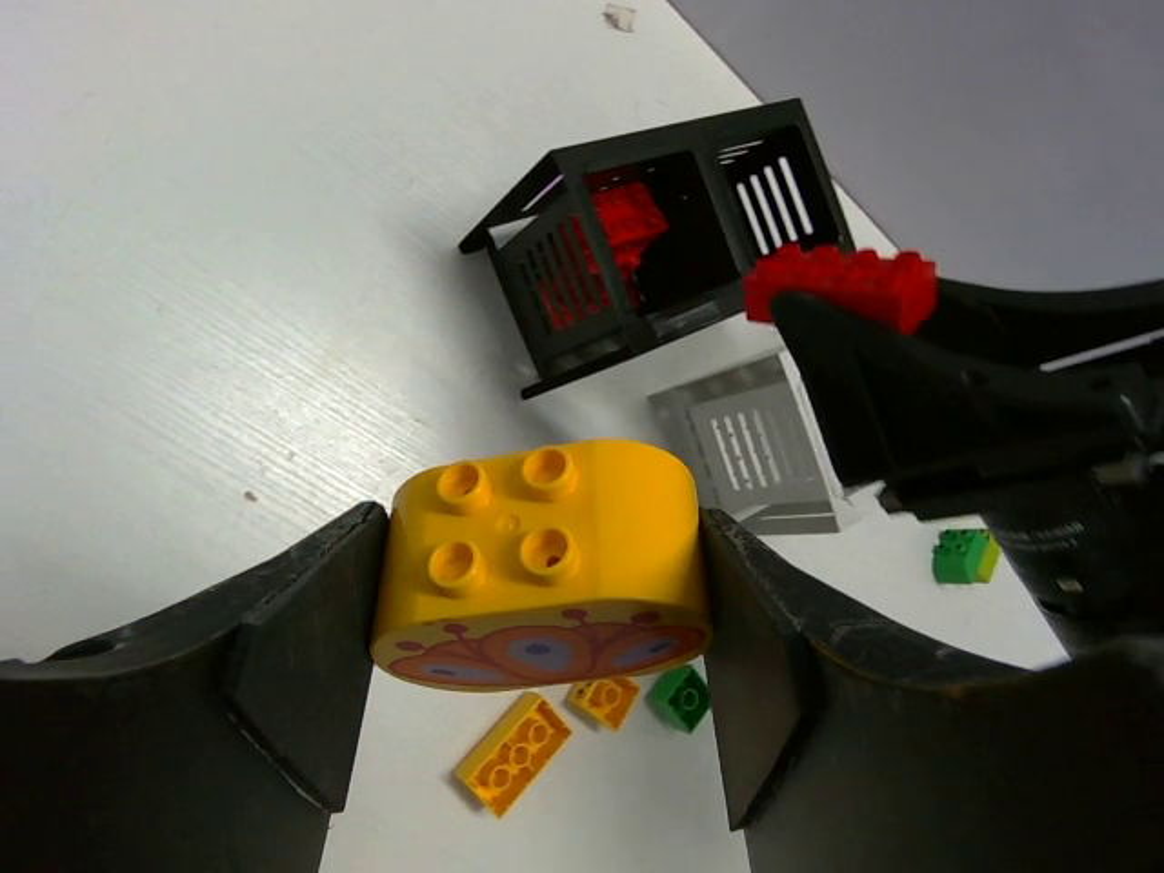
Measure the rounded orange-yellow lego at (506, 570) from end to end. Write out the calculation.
Real size ~ 5.6 cm
Edges: (383, 585), (697, 547)
Size in pixels = sqrt((697 - 383)**2 + (585 - 547)**2) = 316 px
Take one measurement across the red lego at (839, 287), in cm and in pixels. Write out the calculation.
Real size ~ 7.1 cm
Edges: (744, 281), (936, 294)
Size in pixels = sqrt((936 - 744)**2 + (294 - 281)**2) = 192 px
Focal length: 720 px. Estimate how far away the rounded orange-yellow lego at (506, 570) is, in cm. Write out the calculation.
Distance = focal length * real size / size in pixels = 720 * 5.6 / 316 = 12.8 cm
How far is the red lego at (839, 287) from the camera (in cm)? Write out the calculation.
Distance = focal length * real size / size in pixels = 720 * 7.1 / 192 = 26.6 cm
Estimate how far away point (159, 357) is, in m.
0.364
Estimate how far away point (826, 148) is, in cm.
61.6
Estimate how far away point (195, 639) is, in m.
0.079
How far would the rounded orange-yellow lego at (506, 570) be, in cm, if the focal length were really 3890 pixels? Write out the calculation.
Distance = focal length * real size / size in pixels = 3890 * 5.6 / 316 = 68.9 cm
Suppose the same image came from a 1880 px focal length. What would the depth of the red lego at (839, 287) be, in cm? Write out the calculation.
Distance = focal length * real size / size in pixels = 1880 * 7.1 / 192 = 69.5 cm
